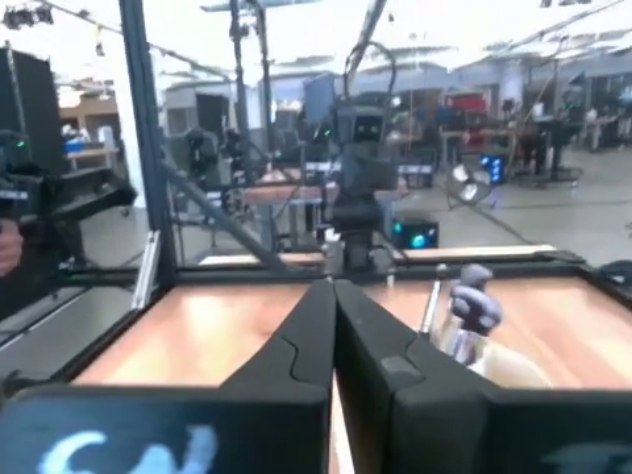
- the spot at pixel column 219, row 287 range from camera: 776mm.
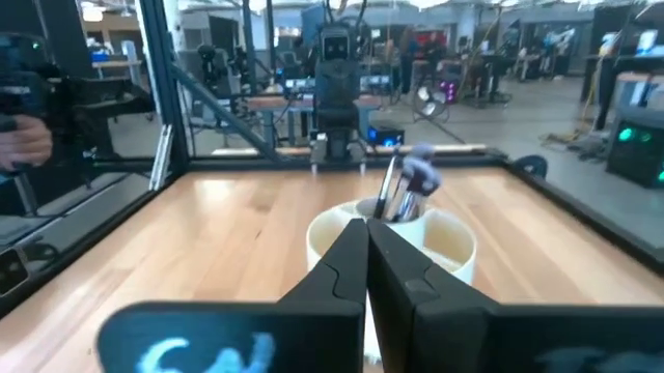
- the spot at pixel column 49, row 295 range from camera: 396mm.
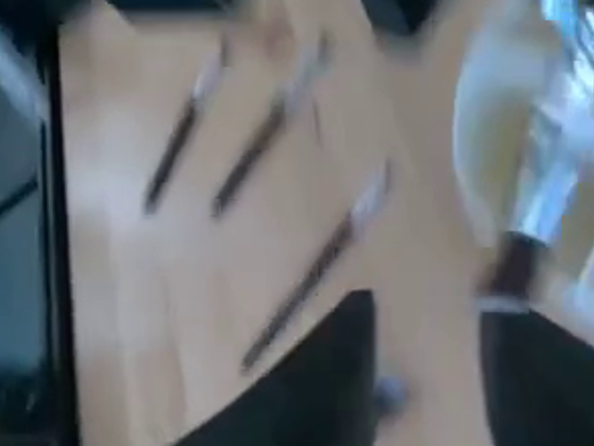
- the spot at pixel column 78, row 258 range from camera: 561mm.
